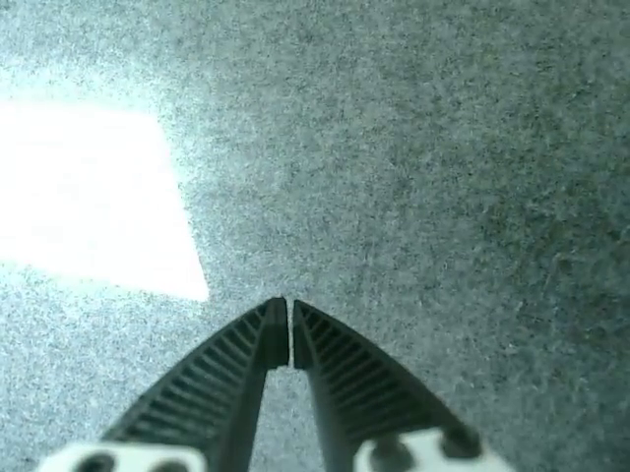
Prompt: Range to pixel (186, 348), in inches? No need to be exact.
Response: roughly 12 inches

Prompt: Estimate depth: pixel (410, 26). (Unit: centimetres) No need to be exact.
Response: roughly 30 centimetres

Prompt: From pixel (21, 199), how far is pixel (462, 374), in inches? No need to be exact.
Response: roughly 13 inches

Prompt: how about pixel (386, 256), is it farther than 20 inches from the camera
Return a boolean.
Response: false

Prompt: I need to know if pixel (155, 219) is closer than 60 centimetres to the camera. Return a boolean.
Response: true

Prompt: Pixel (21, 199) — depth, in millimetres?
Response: roughly 341 millimetres

